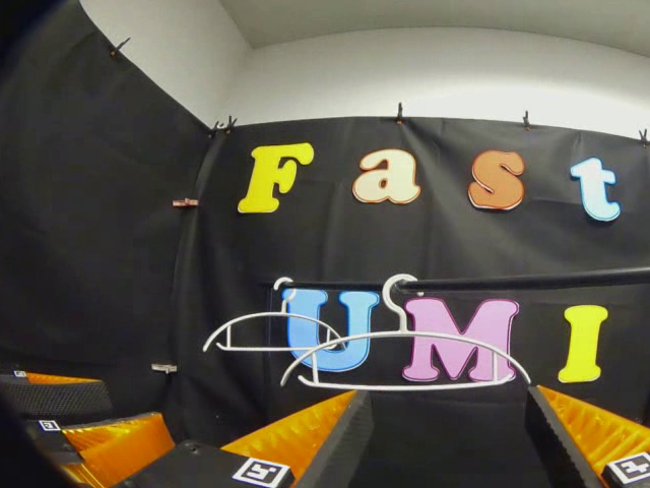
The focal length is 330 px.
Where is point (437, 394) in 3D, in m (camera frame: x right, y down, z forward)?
(0.299, 0.517, 0.839)

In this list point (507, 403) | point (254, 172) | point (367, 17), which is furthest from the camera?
point (367, 17)

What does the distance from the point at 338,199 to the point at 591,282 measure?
93.1 cm

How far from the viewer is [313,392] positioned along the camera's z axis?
1002 mm

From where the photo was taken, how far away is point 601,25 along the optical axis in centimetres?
120.2

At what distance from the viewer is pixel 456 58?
160.7 centimetres

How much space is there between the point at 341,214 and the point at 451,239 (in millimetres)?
378

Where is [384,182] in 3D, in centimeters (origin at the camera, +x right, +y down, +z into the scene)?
(19.7, -24.0, 109.5)

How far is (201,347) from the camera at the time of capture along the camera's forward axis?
43.51 inches

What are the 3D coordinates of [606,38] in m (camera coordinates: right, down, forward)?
(1.881, -1.876, 1.283)

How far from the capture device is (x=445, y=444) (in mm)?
786

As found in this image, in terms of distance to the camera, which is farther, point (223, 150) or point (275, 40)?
point (275, 40)

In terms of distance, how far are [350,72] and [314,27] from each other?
820 millimetres

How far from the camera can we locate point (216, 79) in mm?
1937

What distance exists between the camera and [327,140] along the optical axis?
121.3cm

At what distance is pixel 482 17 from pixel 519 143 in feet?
5.13

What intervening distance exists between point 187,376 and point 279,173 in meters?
0.93

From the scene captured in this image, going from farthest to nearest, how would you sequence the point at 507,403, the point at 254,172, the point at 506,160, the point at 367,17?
the point at 367,17 → the point at 254,172 → the point at 506,160 → the point at 507,403

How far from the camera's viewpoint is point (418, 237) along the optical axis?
1003mm

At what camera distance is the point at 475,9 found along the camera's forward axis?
1553 millimetres

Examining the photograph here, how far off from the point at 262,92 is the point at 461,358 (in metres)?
2.00

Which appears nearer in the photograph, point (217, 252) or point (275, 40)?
point (217, 252)

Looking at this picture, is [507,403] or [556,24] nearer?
[507,403]
